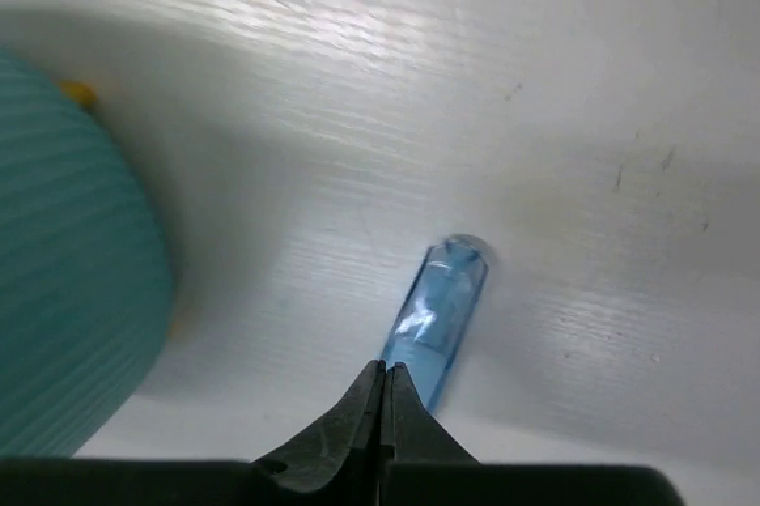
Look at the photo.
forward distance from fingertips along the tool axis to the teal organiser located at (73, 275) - 0.4in
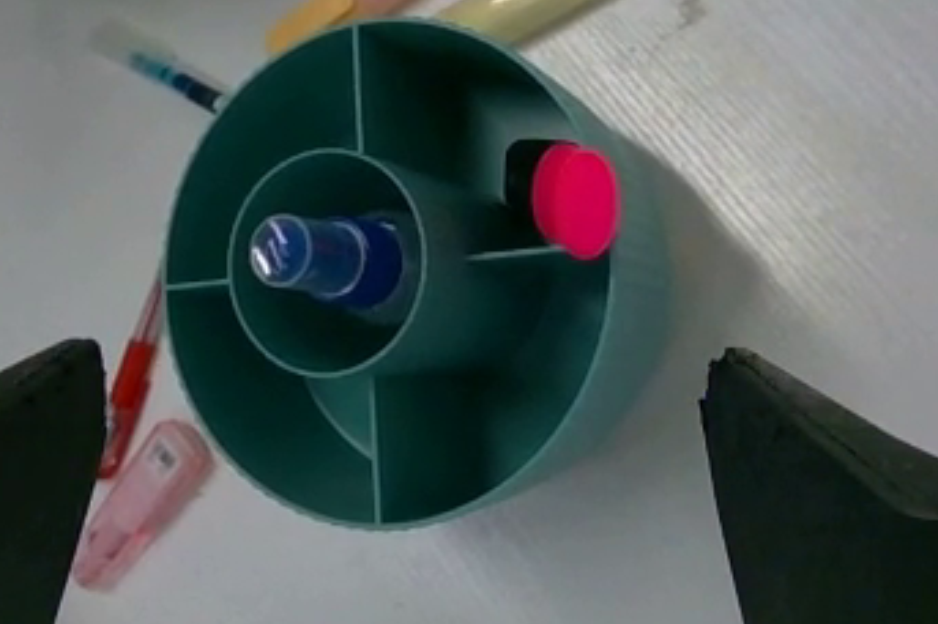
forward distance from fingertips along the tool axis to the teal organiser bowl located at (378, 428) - 2.8in
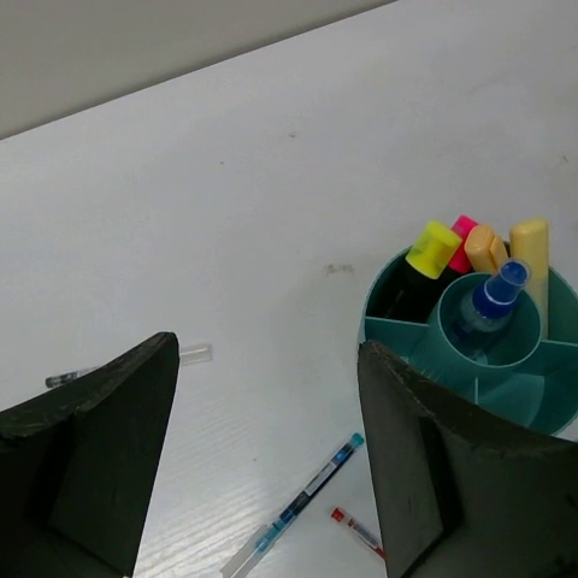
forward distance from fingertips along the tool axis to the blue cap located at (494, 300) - 3.5in
